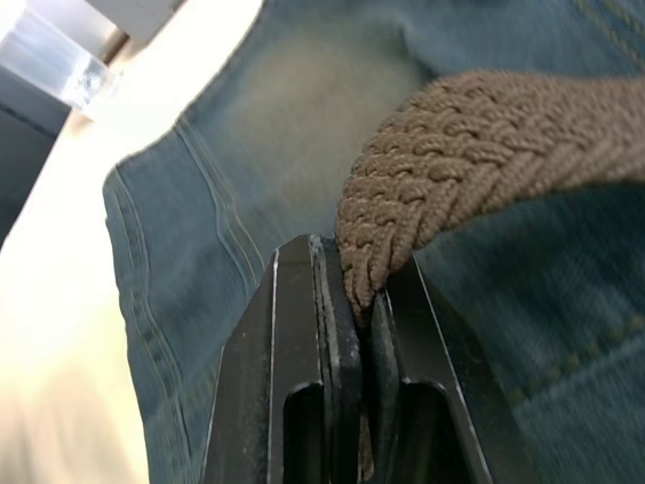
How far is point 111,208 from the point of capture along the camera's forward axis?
0.311 m

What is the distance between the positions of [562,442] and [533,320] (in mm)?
26

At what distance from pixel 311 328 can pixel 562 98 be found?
0.167ft

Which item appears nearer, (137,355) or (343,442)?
(343,442)

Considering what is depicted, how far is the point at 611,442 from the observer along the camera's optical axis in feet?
0.296

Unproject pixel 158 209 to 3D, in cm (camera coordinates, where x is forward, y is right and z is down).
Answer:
(28.0, -10.5, -2.1)

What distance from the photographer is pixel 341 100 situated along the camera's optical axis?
0.728 feet

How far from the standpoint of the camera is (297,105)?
24.5 cm

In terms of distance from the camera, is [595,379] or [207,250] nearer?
[595,379]

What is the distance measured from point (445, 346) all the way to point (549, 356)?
5.6 centimetres

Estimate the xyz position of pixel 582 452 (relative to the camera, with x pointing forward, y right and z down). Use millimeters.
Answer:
(93, 54, 44)

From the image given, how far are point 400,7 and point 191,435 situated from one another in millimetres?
218

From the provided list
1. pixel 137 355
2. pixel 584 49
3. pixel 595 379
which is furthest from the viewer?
pixel 137 355

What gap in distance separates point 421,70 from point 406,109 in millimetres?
133

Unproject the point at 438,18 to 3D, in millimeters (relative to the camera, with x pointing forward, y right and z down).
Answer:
(194, 52, -100)

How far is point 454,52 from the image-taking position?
0.179 m

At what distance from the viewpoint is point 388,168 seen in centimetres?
6.9

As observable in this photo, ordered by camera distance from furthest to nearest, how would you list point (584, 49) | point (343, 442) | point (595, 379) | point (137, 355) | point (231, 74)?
1. point (231, 74)
2. point (137, 355)
3. point (584, 49)
4. point (595, 379)
5. point (343, 442)

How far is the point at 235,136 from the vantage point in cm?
27.5

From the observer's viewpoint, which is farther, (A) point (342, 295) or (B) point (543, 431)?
(B) point (543, 431)

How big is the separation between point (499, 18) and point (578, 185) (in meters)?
0.131

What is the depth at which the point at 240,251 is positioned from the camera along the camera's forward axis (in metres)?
0.207

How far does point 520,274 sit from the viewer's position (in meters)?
0.110
